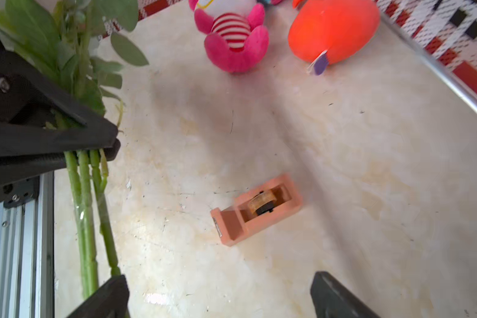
how far is the orange-tan tape dispenser at <255, 208> in front of gripper along the direction its pointing
Reply in plain English.
Measured along the approach axis, the fingertips are short of the orange-tan tape dispenser at <255, 208> by 0.157 metres.

From the wrist camera, does the orange-tan tape dispenser at <255, 208> show up left or right of the gripper? Reply in plain English.
With respect to the fingers, the orange-tan tape dispenser at <255, 208> is located on the right.

